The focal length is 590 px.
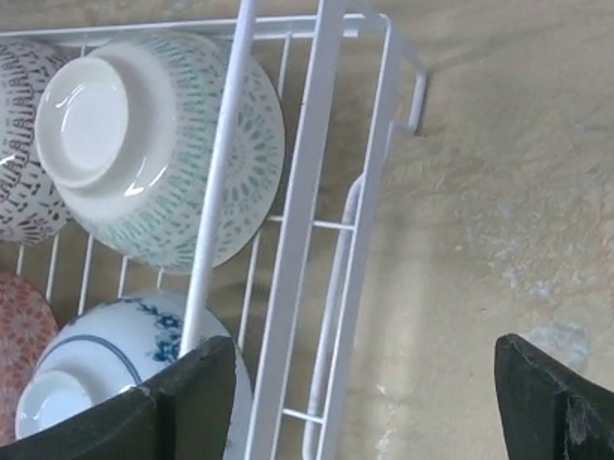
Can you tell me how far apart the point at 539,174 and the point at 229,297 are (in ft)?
0.582

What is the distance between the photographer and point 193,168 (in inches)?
9.53

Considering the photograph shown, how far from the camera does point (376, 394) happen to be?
0.285 meters

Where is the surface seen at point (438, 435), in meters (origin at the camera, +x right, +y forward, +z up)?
(0.062, 0.267, -0.097)

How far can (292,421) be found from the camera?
0.305 m

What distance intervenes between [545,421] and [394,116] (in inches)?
8.45

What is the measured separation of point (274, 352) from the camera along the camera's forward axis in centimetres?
19.9

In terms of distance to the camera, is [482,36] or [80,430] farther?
[482,36]

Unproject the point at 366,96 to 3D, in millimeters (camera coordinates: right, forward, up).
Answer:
(31, 307, 68)

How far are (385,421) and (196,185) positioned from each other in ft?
0.470

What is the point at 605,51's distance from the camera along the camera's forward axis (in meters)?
0.251

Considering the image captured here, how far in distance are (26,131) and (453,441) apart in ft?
0.815

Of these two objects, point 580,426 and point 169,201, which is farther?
point 169,201

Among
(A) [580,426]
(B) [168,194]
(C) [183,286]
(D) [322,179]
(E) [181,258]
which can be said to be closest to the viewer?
(A) [580,426]

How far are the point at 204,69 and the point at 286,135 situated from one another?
0.089m

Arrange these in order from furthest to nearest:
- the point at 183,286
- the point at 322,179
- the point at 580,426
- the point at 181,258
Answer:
the point at 183,286, the point at 322,179, the point at 181,258, the point at 580,426

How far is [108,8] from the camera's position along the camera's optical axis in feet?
1.337

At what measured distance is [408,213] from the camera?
288 millimetres

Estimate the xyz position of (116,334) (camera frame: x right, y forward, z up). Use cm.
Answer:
(-8.1, 25.5, -4.5)

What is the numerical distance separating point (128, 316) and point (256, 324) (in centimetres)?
8.1

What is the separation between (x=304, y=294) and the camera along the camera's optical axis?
0.311 metres

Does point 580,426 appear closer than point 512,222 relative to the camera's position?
Yes

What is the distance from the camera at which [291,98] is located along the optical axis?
32.9 cm
